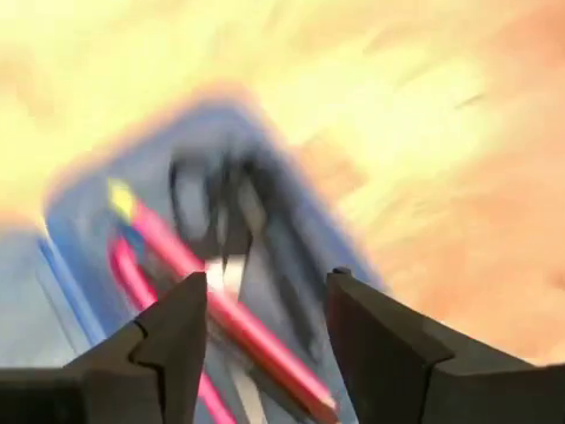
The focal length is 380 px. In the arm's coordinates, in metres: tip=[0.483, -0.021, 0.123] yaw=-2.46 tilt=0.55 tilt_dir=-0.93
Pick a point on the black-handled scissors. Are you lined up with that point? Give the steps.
Black-handled scissors: pixel (224, 218)
Spot straight below the gripper: (240, 288)
Error right in the picture: about -0.010 m
Error up in the picture: about 0.042 m
Picture right, in the arm's axes = (cos(yaw), sin(yaw)) = (cos(-2.46), sin(-2.46)) = (-0.777, -0.630)
Picture up, in the arm's axes = (-sin(yaw), cos(yaw)) = (0.630, -0.777)
Move = error right * picture right + error up * picture up = -0.010 * (-0.777, -0.630) + 0.042 * (0.630, -0.777) = (0.034, -0.026) m
New position = tip + move = (0.483, -0.021) + (0.034, -0.026) = (0.517, -0.047) m
Distance to move = sqrt(0.034^2 + (-0.026)^2) = 0.043 m
Lined up (within 0.02 m)? 0.043 >= 0.02, so no
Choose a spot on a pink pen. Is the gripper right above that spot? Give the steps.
Pink pen: pixel (224, 318)
Spot straight below the gripper: (240, 288)
Error right in the picture: about -0.010 m
Error up in the picture: about -0.017 m
Picture right, in the arm's axes = (cos(yaw), sin(yaw)) = (cos(-2.46), sin(-2.46)) = (-0.777, -0.630)
Picture up, in the arm's axes = (-sin(yaw), cos(yaw)) = (0.630, -0.777)
Move = error right * picture right + error up * picture up = -0.010 * (-0.777, -0.630) + (-0.017) * (0.630, -0.777) = (-0.003, 0.020) m
New position = tip + move = (0.483, -0.021) + (-0.003, 0.020) = (0.480, -0.001) m
Distance to move = sqrt((-0.003)^2 + 0.020^2) = 0.02022 m
Lined up (within 0.02 m)? 0.02022 >= 0.02, so no
